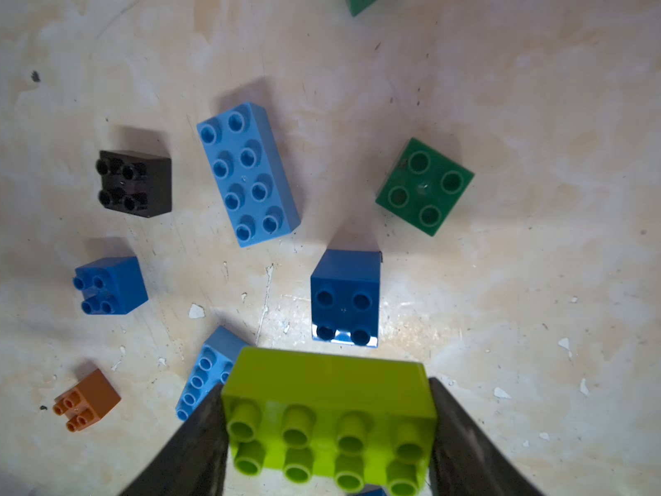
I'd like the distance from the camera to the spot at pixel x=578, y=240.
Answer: 5.5 inches
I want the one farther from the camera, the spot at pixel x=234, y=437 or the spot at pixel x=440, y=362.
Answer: the spot at pixel x=440, y=362
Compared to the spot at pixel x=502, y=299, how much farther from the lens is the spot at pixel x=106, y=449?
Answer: 3.9 inches
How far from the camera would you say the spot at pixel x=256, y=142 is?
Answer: 5.4 inches
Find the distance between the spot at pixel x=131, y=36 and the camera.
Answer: 5.9 inches
